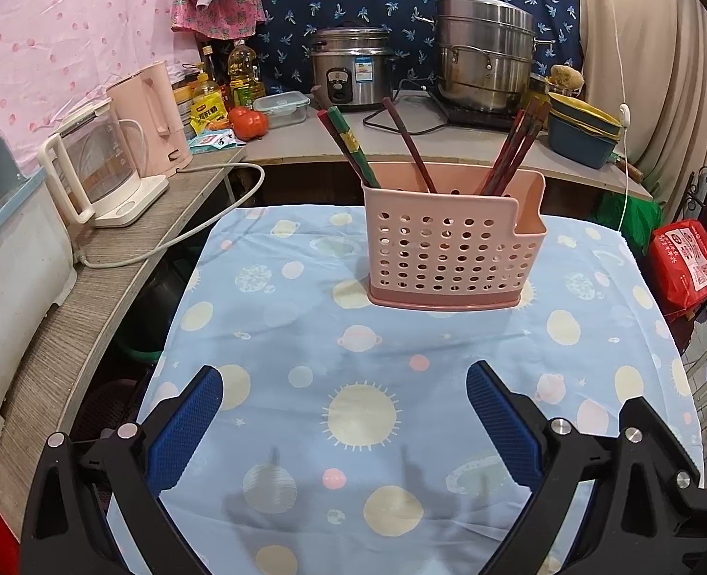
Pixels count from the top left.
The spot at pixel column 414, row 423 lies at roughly 0.25 meters from the camera.
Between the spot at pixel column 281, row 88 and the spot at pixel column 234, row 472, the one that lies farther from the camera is the spot at pixel column 281, row 88.
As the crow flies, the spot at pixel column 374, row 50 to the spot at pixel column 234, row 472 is 0.93 meters.
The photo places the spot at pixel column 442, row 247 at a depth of 0.27 meters.
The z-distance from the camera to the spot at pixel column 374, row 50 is 0.63 meters.
